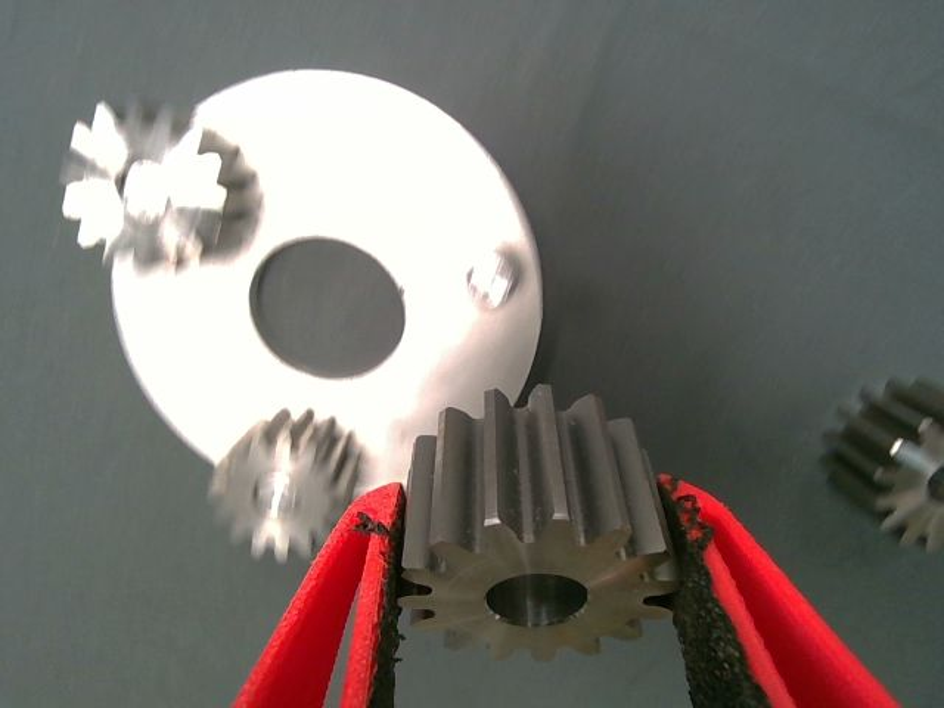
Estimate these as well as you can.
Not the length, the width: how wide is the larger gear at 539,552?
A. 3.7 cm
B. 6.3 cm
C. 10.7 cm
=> A
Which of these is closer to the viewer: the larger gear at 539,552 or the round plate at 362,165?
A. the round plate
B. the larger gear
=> B
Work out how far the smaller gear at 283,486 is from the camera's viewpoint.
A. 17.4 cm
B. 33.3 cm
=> A
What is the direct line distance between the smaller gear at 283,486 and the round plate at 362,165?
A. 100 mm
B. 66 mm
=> A
